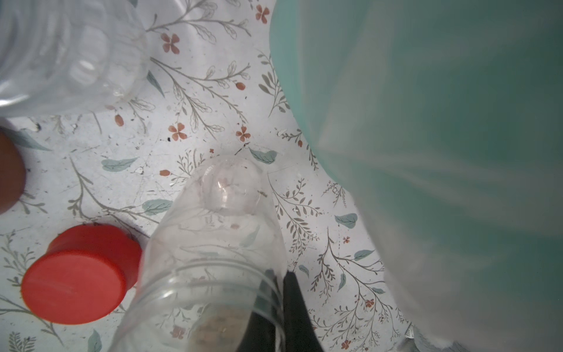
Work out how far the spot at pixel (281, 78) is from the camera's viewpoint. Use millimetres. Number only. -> 193
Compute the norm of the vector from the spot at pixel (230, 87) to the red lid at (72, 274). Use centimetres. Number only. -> 18.1
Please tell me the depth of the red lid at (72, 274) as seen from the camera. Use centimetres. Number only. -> 14.7
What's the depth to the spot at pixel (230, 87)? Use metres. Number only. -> 0.171
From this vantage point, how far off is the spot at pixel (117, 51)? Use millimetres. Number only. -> 144
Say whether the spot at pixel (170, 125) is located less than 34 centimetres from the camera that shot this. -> Yes
